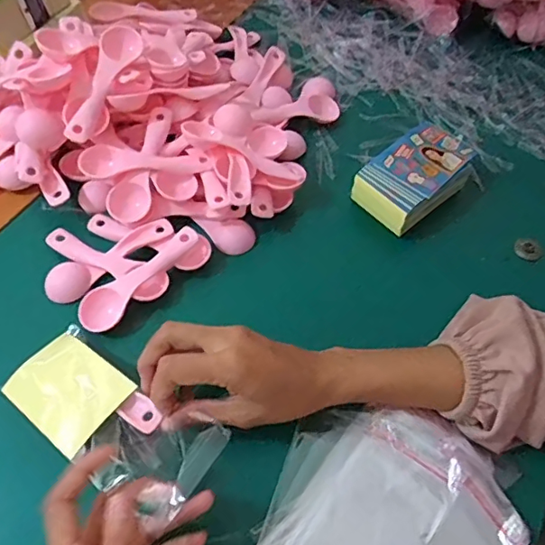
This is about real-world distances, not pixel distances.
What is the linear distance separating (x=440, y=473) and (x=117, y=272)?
282 mm

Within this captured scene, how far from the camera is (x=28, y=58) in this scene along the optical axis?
0.455 m

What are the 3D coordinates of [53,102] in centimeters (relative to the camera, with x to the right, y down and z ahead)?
(-19.1, -14.9, 45.1)

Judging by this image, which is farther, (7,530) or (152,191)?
(152,191)

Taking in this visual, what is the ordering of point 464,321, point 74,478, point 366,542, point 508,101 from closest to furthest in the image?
point 74,478 < point 366,542 < point 464,321 < point 508,101

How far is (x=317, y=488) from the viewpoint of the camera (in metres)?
0.340

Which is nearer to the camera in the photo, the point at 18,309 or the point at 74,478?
the point at 74,478

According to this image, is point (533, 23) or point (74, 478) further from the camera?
point (533, 23)

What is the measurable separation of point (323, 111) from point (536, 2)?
26.7 cm

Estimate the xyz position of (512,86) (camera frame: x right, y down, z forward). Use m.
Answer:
(0.264, -0.205, 0.568)

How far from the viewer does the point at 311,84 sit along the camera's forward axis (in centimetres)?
56.3

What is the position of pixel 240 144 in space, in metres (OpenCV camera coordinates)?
(-0.029, -0.115, 0.463)

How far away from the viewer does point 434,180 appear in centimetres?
44.9

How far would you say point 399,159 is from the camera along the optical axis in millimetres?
461

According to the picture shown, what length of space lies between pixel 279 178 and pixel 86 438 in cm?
25.8

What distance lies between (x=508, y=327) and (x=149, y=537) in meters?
0.255

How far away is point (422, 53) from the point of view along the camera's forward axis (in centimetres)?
59.5

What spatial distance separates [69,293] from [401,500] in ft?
0.962

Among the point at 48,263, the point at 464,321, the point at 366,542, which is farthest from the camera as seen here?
the point at 48,263

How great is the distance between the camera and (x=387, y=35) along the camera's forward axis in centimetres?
60.2

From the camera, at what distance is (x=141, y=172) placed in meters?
0.445

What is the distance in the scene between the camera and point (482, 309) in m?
0.378

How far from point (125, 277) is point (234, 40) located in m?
0.329
